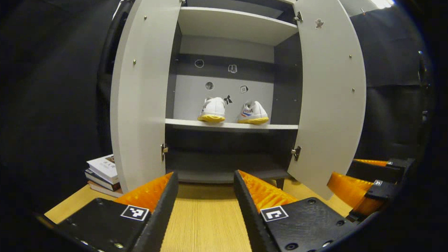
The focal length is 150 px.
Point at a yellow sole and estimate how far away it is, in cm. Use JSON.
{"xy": [215, 118], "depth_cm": 40.6}
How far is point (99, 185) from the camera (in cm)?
37.8
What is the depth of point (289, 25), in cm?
44.1
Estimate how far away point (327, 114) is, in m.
0.321
